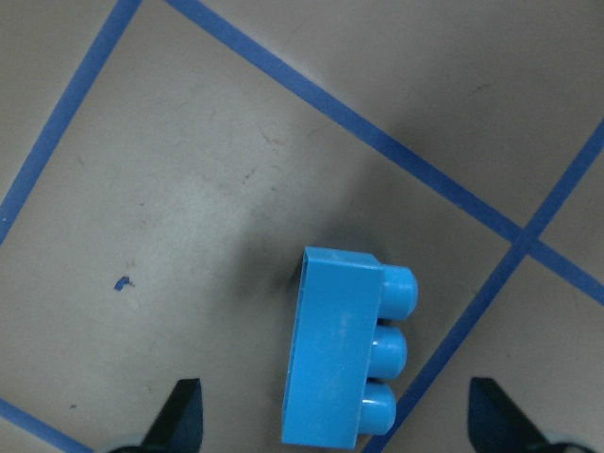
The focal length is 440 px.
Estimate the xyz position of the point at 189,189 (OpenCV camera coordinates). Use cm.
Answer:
(-6.0, -2.0, 22.7)

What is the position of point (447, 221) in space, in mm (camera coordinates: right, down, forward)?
(77, -4, 235)

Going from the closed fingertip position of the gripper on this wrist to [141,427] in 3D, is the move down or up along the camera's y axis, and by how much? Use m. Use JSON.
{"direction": "down", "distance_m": 0.055}

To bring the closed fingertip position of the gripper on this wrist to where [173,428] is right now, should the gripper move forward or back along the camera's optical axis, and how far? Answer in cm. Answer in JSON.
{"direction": "back", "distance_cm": 4.8}

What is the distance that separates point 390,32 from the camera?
8.61 inches

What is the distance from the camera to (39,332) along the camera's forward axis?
235 mm

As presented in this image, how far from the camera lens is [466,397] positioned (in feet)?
0.825

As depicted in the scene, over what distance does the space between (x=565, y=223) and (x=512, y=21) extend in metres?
0.110

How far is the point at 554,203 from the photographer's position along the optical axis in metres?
0.236

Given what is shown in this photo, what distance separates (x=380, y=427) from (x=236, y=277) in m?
0.107

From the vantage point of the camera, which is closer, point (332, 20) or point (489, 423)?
point (489, 423)

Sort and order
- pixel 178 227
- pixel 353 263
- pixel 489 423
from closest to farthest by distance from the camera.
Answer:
pixel 489 423 → pixel 353 263 → pixel 178 227

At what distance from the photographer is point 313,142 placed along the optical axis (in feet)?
0.740

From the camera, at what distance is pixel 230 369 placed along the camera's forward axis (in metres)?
0.243

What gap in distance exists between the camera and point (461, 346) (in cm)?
24.7

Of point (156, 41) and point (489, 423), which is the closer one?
point (489, 423)

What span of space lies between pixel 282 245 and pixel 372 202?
0.174 feet

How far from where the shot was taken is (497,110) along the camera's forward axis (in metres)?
0.227

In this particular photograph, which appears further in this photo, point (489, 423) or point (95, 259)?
point (95, 259)

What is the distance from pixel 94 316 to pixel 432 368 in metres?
0.189

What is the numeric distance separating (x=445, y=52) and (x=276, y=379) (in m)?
0.196

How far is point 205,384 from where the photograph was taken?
0.244m

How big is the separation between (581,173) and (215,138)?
195mm

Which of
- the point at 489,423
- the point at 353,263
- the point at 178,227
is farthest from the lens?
the point at 178,227

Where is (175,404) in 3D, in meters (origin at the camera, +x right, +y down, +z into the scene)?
(-0.037, 0.050, 0.125)

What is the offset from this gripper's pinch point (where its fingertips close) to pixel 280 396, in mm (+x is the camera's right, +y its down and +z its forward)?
(-26, 37, 86)

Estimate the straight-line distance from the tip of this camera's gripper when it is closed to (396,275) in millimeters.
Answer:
75
